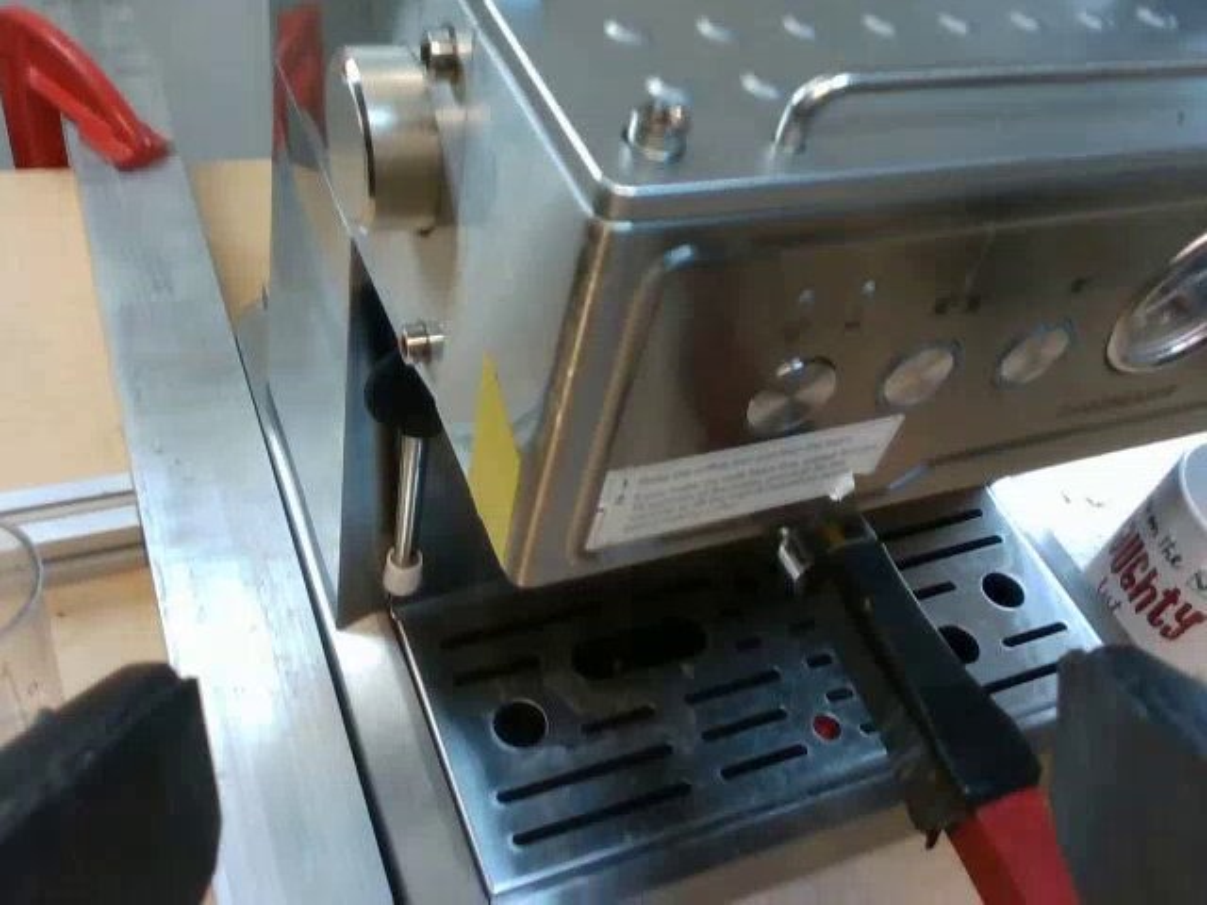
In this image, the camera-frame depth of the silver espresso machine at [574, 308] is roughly 183 mm.
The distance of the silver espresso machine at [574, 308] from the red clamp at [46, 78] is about 511 mm.
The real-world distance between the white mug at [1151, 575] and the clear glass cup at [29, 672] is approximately 452 mm.
